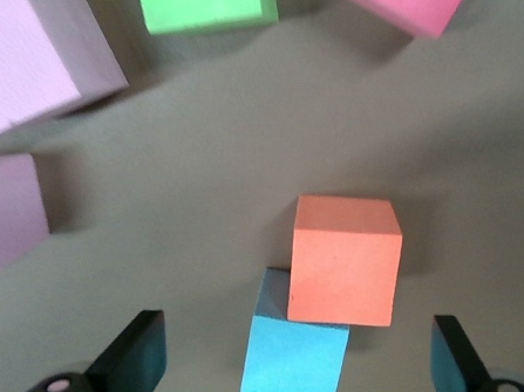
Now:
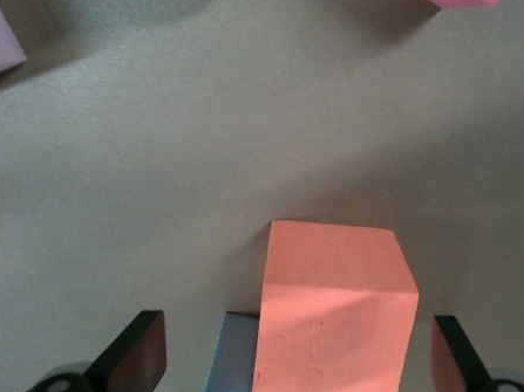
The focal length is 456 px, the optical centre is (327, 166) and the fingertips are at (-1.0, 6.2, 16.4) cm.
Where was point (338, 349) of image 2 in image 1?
[347, 277]
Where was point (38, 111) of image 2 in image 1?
[134, 120]
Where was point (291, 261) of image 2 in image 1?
[313, 218]
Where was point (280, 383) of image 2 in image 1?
[308, 303]
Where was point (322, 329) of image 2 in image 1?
[336, 262]
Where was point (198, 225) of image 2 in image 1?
[245, 200]
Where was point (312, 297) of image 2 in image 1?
[328, 240]
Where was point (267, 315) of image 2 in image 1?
[297, 253]
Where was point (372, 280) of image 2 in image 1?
[370, 228]
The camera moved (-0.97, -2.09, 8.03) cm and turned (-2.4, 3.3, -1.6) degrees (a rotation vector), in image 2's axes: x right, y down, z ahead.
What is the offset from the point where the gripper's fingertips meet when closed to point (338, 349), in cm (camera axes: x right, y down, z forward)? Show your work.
In image 1: (347, 277)
Lens distortion: small
With the camera's turn undone = (347, 277) rotated by (2.4, -3.3, 1.6) degrees = (318, 257)
Parallax in y = 257 - 349 = -92 px
Pixels from centre = 257 - 166 = 91 px
Depth = (focal length × move down - pixels from centre × move ahead) / parallax = (456 × (-2.09) - 91 × 8.03) / (-92) = (-953.04 - 730.73) / (-92) = -1683.77 / (-92) = 18.3 cm
Right of the camera = (x - centre x) × depth / focal length = (338 - 327) × 18.3 / 456 = 0.4 cm
Down from the camera = (y - centre y) × depth / focal length = (349 - 166) × 18.3 / 456 = 7.3 cm
Offset = (right, down, depth) - fingertips = (0.4, 7.3, 18.3) - (-1.0, 6.2, 16.4) = (1.4, 1.1, 1.9) cm
Between the fingers? no
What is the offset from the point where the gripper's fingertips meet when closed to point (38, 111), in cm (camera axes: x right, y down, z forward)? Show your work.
In image 1: (134, 120)
Lens distortion: small
With the camera's turn undone = (134, 120) rotated by (2.4, -3.3, 1.6) degrees = (103, 93)
Parallax in x = 103 - 38 = 65 px
Pixels from centre = 103 - 327 = -224 px
Depth = (focal length × move right - pixels from centre × move ahead) / parallax = (456 × (-0.97) - (-224) × 8.03) / 65 = (-442.32 - (-1798.72)) / 65 = 1356.4 / 65 = 20.9 cm
Right of the camera ≈ -13.4 cm
Down from the camera ≈ -2.5 cm
Offset = (right, down, depth) - fingertips = (-13.4, -2.5, 20.9) - (-1.0, 6.2, 16.4) = (-12.4, -8.7, 4.5) cm
Between the fingers? no
